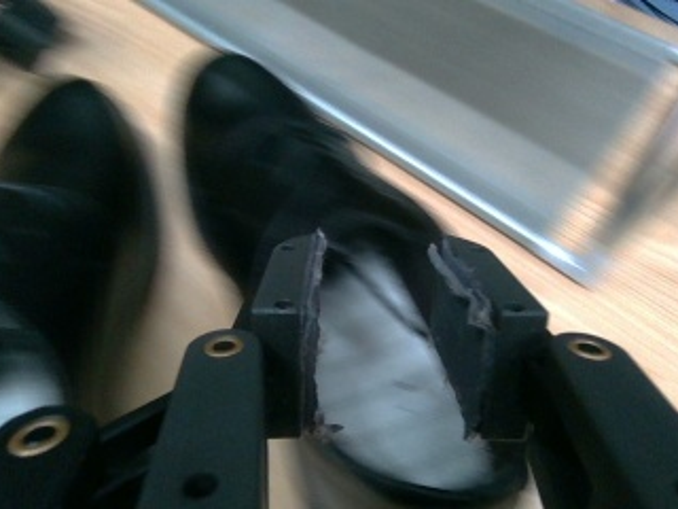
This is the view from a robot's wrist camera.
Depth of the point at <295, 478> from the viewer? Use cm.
19.5 cm, roughly.

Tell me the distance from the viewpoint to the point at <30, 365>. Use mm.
About 125 mm.

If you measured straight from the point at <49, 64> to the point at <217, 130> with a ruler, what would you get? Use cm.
I'd say 17.6 cm.

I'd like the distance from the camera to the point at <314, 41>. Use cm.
Maybe 35.8 cm.

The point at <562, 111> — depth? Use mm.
That's 334 mm.

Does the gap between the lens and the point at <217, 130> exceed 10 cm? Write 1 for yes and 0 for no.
1

